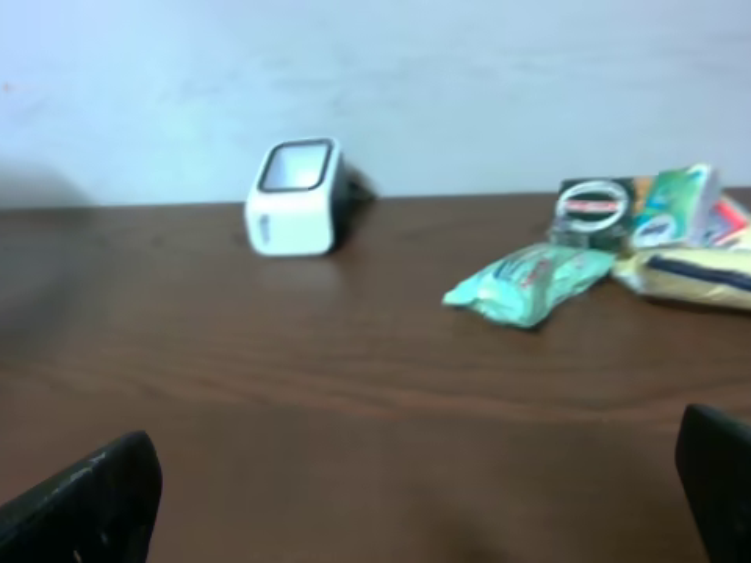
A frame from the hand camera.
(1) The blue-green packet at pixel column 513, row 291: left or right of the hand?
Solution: right
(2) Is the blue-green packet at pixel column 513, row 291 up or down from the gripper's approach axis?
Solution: down
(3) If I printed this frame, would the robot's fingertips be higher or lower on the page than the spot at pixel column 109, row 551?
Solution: higher
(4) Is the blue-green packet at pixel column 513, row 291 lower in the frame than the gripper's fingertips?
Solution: no
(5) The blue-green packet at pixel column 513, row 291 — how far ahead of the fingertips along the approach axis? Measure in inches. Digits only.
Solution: 10.4
